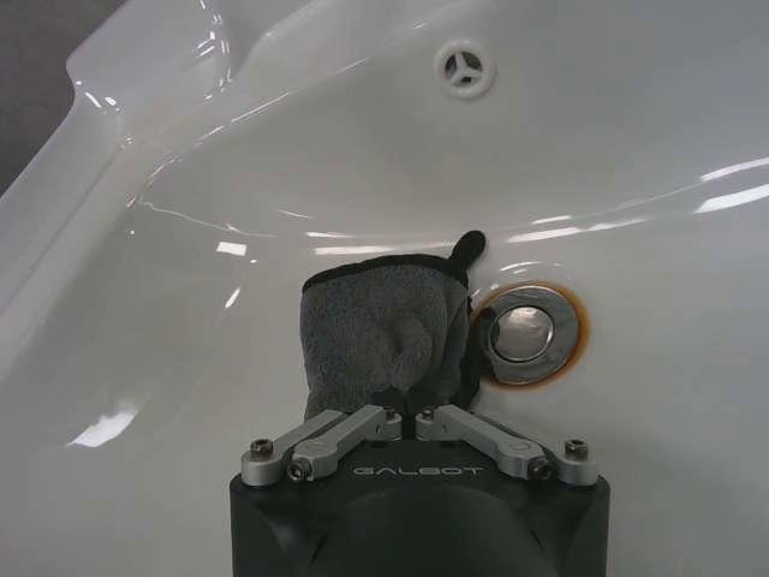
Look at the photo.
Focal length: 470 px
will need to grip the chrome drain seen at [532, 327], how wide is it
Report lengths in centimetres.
around 5.0cm

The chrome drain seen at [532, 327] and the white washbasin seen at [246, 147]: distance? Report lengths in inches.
around 8.4in

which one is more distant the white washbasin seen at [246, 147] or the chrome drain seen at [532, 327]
the white washbasin

